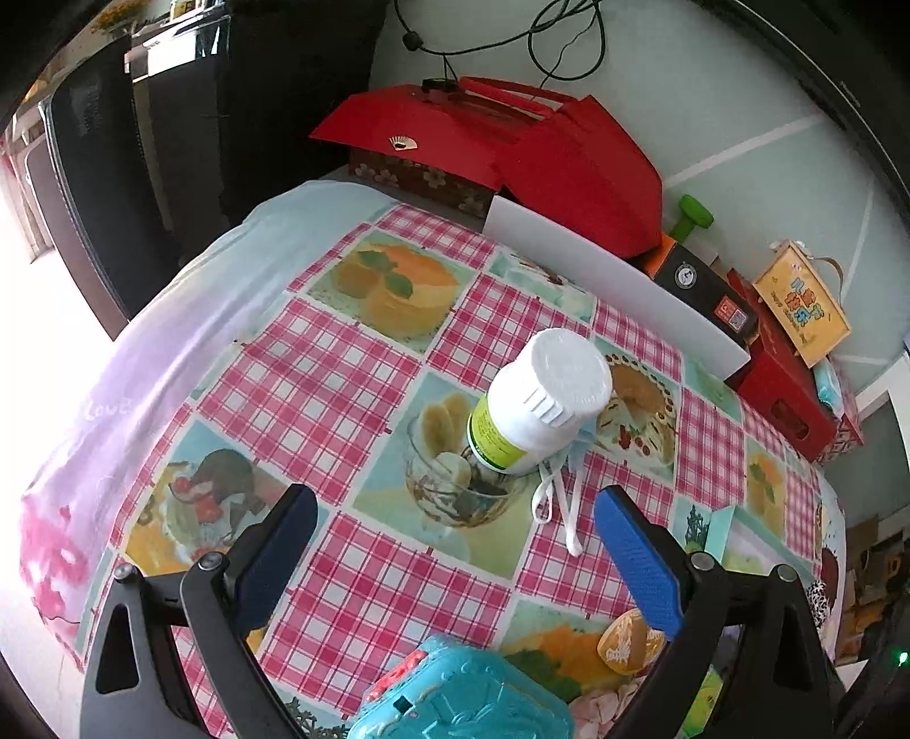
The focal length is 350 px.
Operator: Would the white pill bottle seen at (538, 401) lead if the blue face mask and the white pill bottle seen at (538, 401) got reeled in toward the camera together?
Robot: yes
Operator: If an ultrasonic sensor beside the lens pinged both, which echo would return last: the white pill bottle seen at (538, 401) or the blue face mask?
Robot: the blue face mask
